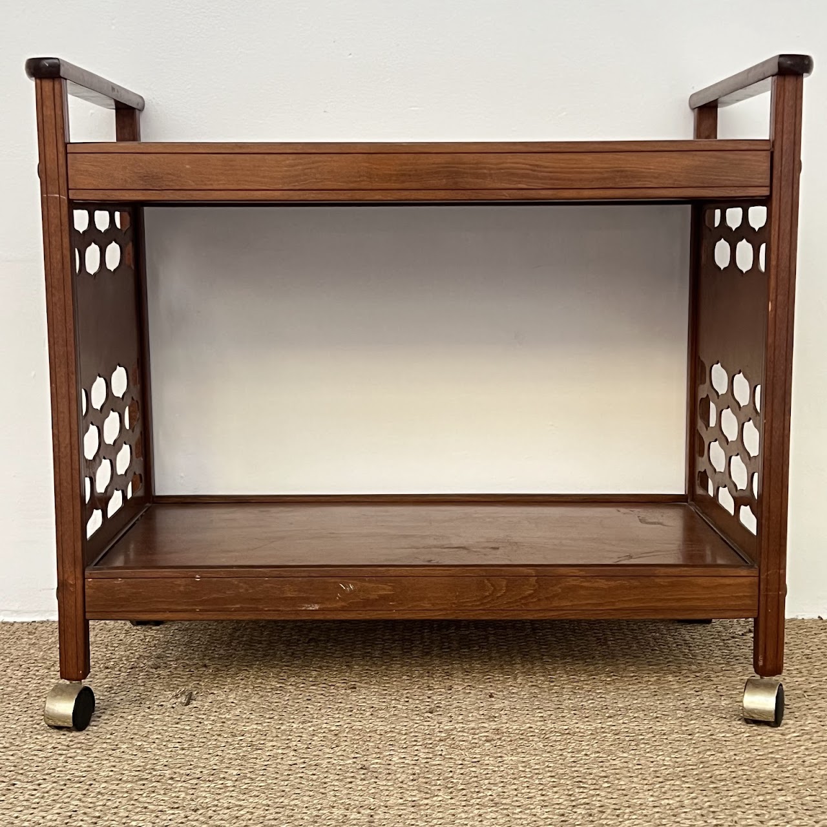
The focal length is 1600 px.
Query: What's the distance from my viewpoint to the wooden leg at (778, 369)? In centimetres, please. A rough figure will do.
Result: About 163cm.
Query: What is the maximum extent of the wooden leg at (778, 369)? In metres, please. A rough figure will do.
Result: around 0.61m
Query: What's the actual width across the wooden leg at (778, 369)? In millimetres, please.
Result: About 25mm across.
